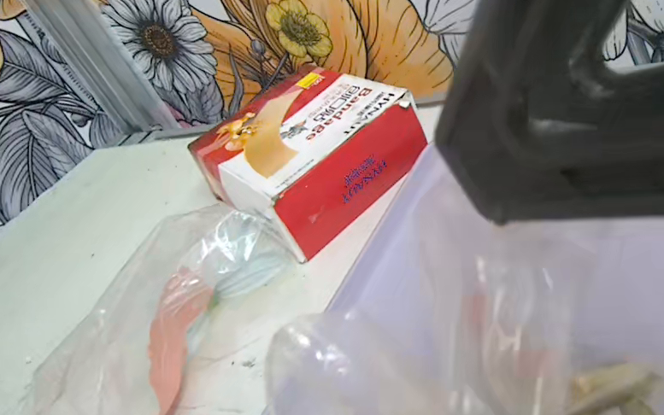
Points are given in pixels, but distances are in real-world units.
[INFO] point (146,61)–point (268,211) distance: 41cm
[INFO] farther object (point (86,84) | point (299,250)): point (86,84)
[INFO] d(point (93,190), point (299,250)): 29cm
